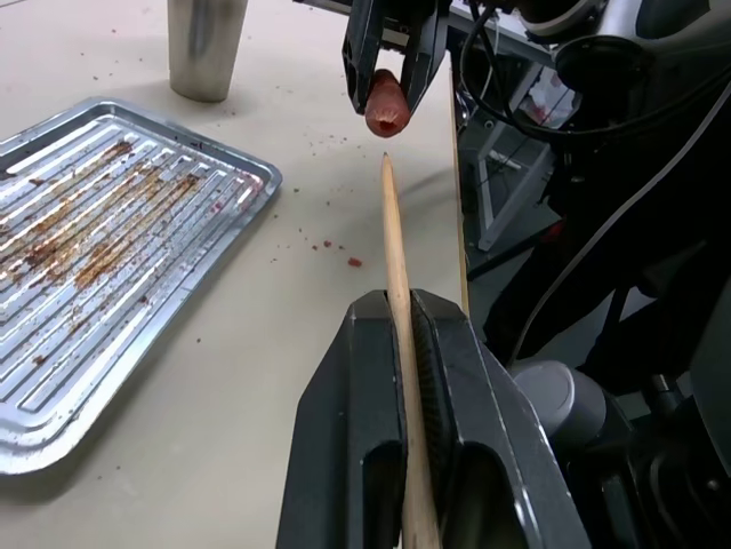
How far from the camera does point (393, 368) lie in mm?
67

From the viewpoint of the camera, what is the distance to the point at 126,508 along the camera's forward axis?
0.507 feet

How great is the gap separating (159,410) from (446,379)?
154mm

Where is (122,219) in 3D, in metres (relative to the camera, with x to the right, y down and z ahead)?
(-0.131, -0.034, 0.250)

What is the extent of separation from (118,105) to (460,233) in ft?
0.858

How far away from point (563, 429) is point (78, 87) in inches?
18.68

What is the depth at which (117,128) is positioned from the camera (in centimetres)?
30.5

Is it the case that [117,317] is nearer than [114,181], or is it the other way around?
[117,317]

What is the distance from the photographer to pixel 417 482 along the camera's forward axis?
0.218 feet

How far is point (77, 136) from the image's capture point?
28.6 cm

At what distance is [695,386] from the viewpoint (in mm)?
287

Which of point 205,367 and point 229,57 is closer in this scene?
point 205,367

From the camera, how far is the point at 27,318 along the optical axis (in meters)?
0.194

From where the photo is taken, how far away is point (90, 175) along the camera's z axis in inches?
10.45

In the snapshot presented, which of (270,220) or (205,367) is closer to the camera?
(205,367)

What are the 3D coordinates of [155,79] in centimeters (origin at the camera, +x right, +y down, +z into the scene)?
(-16.7, -16.6, 36.9)

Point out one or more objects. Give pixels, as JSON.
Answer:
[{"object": "wooden skewer", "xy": [394, 246]}]

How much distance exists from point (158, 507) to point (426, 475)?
0.431ft
